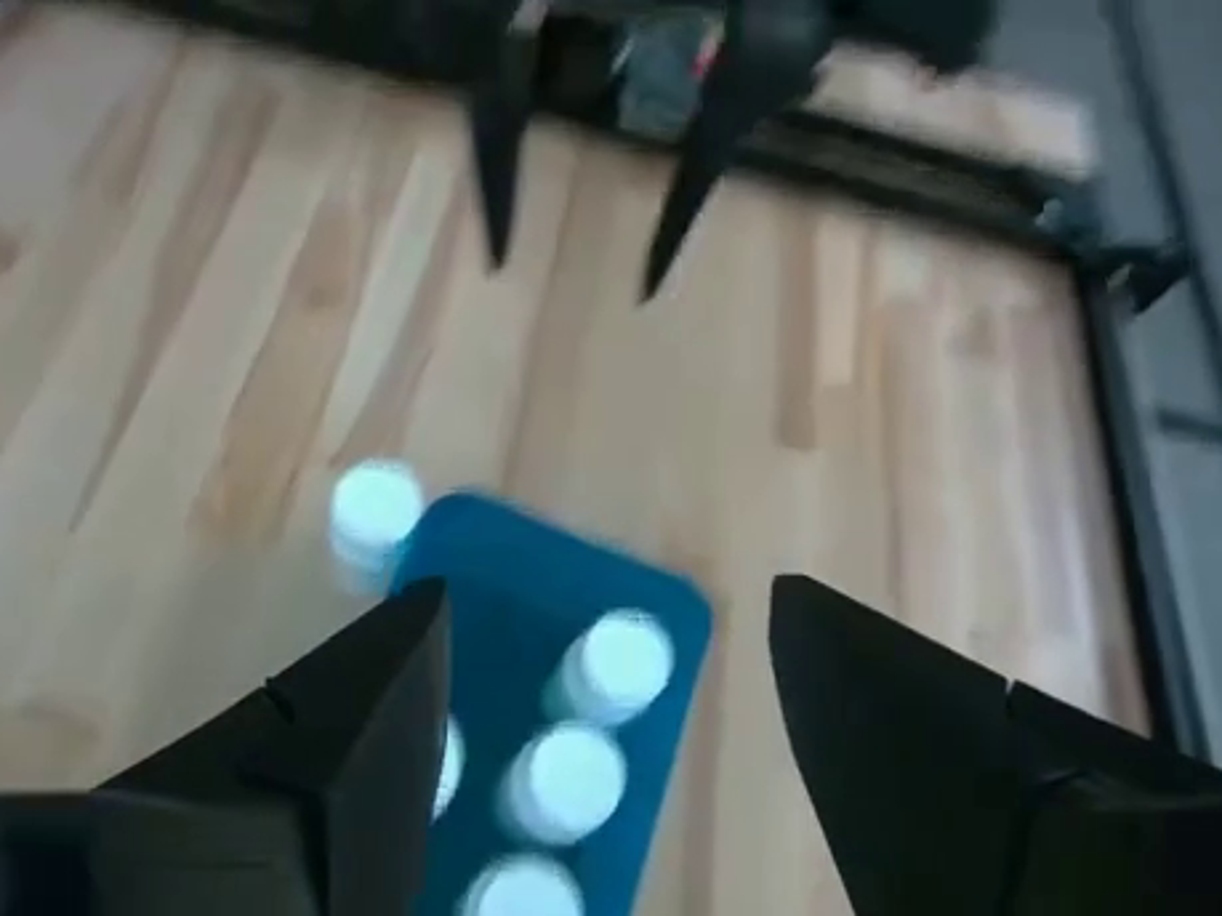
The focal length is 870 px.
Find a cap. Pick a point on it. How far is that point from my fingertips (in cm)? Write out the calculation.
Where the fingertips would meet: at (632, 620), depth ≈ 10.9 cm
Cap: at (520, 906), depth ≈ 28.8 cm
Forward = object depth − fingertip depth = 28.8 − 10.9 = 17.9 cm
Right of the fingertips ≈ -2.0 cm
Down from the fingertips ≈ 12.7 cm
Total distance = √(forward² + right² + down²) = √(17.9² + (-2.0)² + 12.7²) = 22.0 cm
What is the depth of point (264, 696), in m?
0.07
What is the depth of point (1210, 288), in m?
2.01
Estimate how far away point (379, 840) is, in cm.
7.5
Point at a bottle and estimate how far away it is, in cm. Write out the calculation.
Pixel: (611, 680)
Edges: (575, 641), (642, 709)
Size in pixels = √((642 − 575)² + (709 − 641)²) = 95 px
Actual size ≈ 3.6 cm
Distance from the camera = focal length × actual size / size in pixels = 870 × 3.6 / 95 = 33.0 cm
